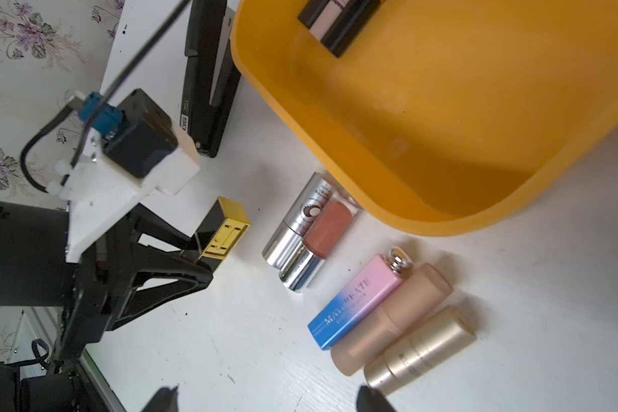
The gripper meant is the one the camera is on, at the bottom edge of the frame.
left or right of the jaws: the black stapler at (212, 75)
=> left
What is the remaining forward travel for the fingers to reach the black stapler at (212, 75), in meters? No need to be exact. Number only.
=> 0.30
